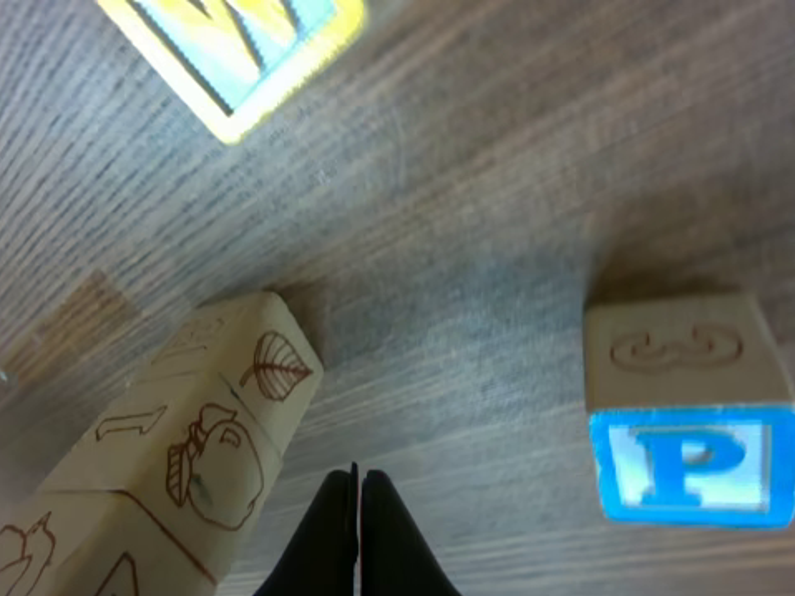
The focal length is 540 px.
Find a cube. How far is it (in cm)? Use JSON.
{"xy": [697, 420], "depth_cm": 8.4}
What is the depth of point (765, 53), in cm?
7.9
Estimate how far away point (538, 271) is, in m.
0.111
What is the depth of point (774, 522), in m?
0.091
